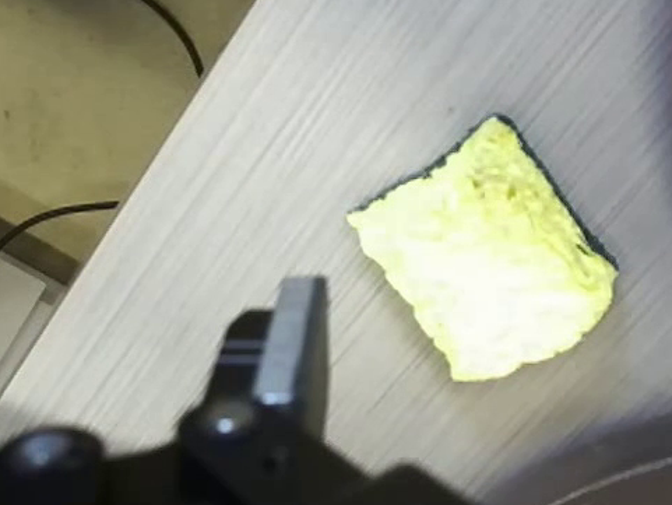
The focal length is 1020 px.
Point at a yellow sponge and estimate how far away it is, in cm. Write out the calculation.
Position in the image: (472, 237)
Edge pixels: (428, 171), (555, 353)
Size in pixels = sqrt((555 - 428)^2 + (353 - 171)^2) = 222 px
Physical size ≈ 6.3 cm
Distance from the camera = focal length * physical size / size in pixels = 1020 * 6.3 / 222 = 28.9 cm
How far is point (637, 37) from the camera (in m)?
0.27
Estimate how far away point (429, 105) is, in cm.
28.0
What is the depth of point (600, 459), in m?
0.28
